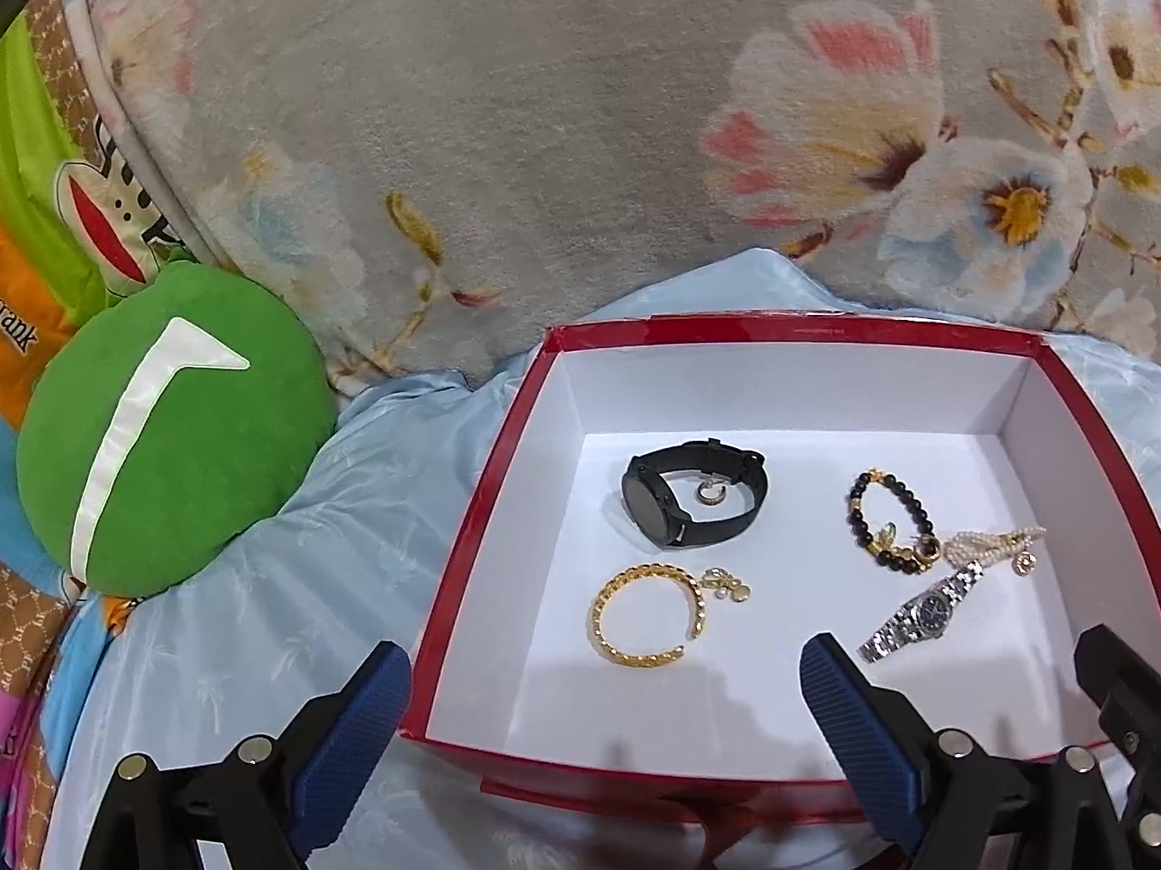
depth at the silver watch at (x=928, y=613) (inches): 8.6
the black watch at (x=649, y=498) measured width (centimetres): 8.4
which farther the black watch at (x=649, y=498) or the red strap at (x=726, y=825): black watch
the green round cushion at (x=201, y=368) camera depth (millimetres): 333
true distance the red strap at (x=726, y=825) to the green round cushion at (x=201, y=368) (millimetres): 493
